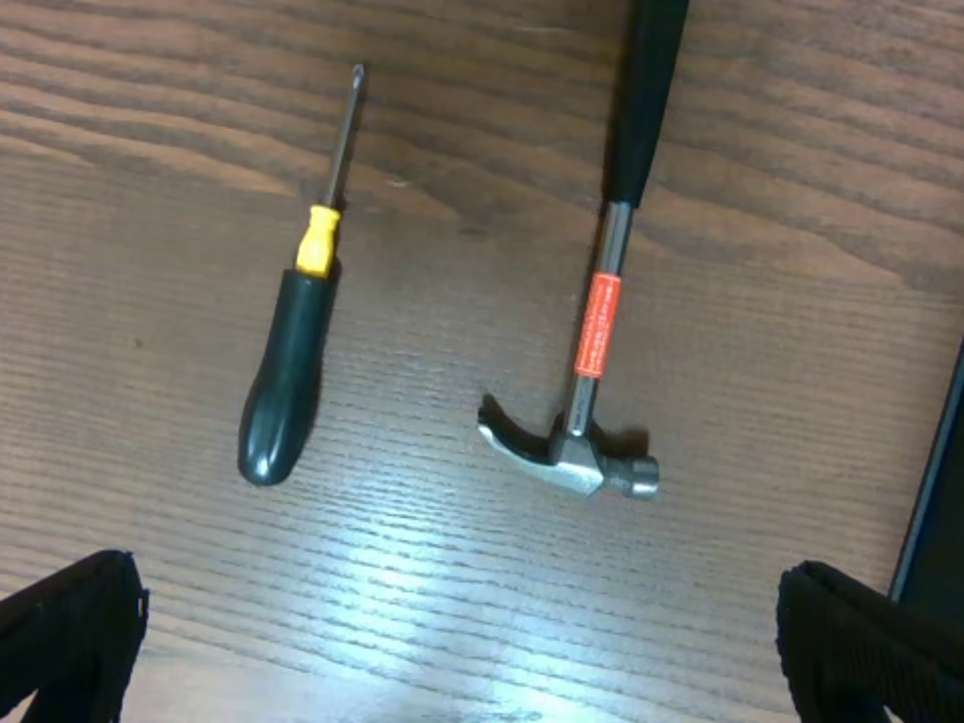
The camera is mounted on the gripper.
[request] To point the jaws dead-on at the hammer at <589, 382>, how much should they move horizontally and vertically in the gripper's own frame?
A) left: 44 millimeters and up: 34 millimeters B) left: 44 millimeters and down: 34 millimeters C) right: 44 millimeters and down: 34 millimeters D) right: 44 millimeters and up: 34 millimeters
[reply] C)
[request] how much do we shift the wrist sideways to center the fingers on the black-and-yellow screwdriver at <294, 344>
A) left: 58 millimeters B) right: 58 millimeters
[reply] A)
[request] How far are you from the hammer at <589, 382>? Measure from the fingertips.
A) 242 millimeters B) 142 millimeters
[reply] B)
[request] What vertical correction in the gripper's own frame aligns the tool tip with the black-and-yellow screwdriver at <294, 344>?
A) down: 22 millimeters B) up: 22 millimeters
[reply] A)
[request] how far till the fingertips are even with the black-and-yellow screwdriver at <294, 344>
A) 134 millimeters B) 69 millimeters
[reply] A)
